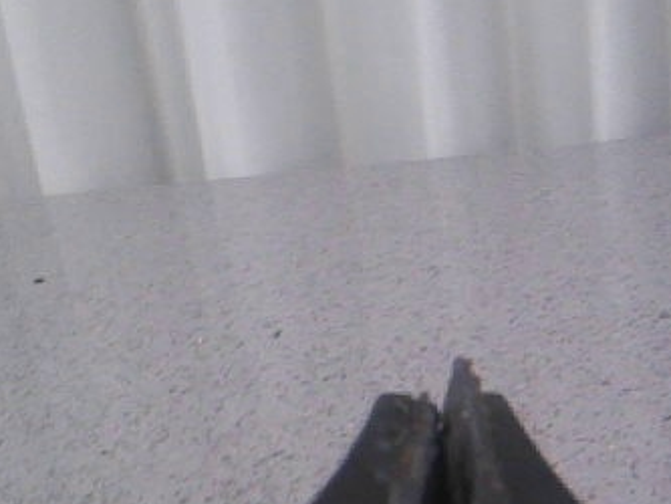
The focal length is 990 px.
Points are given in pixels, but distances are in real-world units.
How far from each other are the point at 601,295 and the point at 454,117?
0.32 m

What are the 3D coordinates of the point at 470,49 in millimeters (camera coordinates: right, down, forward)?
(100, -151, 729)

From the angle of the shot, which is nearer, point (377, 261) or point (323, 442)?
point (323, 442)

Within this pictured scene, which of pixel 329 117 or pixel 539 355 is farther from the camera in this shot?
pixel 329 117

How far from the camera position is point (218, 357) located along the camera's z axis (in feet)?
1.46

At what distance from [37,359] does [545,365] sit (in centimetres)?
23.5

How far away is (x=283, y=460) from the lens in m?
0.35

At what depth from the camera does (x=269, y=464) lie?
34.9 centimetres

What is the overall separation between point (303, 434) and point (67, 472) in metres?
0.08

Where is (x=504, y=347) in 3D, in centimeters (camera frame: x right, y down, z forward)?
(7.1, 4.0, 40.9)

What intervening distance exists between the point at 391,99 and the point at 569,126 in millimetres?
138

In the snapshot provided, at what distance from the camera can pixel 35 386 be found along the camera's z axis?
1.466 feet

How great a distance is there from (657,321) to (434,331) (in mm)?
97

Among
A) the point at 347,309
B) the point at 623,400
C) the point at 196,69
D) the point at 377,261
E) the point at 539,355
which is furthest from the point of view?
the point at 196,69

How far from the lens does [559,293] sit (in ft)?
1.50

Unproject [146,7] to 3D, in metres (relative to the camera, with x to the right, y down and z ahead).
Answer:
(-0.139, -0.182, 0.755)

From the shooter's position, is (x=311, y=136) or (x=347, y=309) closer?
(x=347, y=309)

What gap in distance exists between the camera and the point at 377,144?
0.76 metres

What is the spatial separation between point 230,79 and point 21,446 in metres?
0.40

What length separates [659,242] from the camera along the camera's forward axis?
0.50 metres

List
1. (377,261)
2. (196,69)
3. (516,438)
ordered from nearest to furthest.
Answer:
1. (516,438)
2. (377,261)
3. (196,69)

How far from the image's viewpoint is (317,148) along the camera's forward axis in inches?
30.44

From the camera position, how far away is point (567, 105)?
2.426 ft
